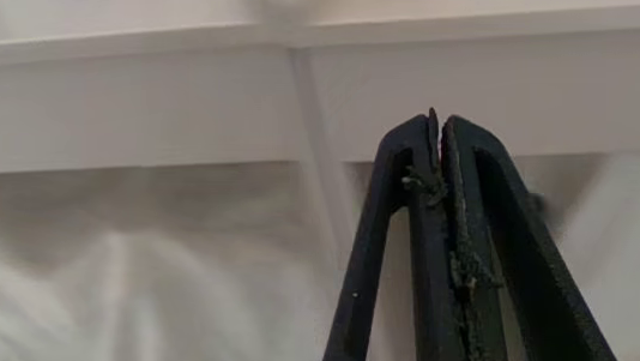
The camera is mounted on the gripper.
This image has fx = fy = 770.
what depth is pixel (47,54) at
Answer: 47.7 cm
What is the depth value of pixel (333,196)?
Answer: 52.5 cm
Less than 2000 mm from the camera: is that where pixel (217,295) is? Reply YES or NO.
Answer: YES
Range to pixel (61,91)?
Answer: 49.6 cm
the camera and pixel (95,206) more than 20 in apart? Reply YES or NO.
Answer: YES
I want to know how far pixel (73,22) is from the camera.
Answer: 48.1 cm
